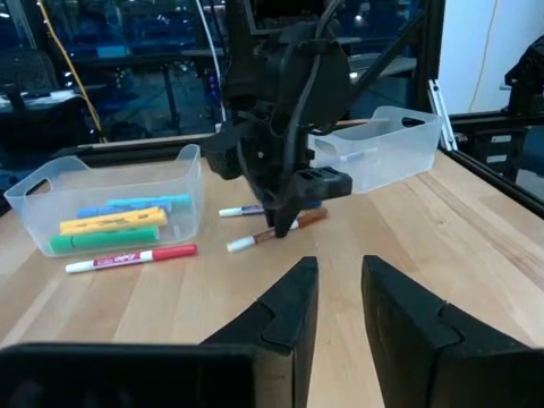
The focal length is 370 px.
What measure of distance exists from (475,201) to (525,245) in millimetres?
110

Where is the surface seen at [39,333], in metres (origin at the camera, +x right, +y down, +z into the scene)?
(-0.202, 0.113, 0.338)

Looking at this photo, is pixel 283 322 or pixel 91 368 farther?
pixel 283 322

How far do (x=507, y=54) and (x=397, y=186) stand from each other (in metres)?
3.108

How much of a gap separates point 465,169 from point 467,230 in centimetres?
20.7

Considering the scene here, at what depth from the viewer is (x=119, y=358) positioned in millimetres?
35

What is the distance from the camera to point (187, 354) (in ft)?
0.119

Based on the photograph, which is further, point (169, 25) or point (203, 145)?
point (169, 25)

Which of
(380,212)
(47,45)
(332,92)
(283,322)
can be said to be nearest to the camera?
(283,322)

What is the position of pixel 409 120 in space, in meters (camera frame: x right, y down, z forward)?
(0.247, -0.149, 0.636)

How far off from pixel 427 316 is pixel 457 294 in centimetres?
30.0

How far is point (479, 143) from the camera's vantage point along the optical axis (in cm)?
75.7

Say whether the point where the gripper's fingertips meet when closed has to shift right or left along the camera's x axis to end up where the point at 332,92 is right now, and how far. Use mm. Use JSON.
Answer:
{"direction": "right", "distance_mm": 32}

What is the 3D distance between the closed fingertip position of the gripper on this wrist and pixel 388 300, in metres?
0.032

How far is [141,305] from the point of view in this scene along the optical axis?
35.8 cm

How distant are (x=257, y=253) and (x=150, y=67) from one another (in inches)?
123.22

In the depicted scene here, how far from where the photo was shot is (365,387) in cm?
25.1

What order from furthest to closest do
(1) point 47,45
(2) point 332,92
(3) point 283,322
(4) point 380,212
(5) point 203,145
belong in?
(1) point 47,45 > (4) point 380,212 > (5) point 203,145 > (2) point 332,92 > (3) point 283,322

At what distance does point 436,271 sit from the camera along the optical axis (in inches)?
13.95

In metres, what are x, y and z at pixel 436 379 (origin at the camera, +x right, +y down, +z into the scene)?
(0.026, 0.028, 0.055)

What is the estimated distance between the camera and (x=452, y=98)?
9.908ft

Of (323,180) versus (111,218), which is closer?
(323,180)

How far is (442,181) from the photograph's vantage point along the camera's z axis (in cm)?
54.1

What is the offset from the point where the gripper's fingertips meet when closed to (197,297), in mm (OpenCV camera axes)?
(-91, 70, 251)

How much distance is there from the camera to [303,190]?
1.152 feet

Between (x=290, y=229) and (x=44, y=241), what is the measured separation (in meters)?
0.282

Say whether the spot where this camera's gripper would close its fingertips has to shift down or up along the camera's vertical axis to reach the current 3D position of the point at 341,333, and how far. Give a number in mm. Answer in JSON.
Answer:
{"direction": "down", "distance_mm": 87}
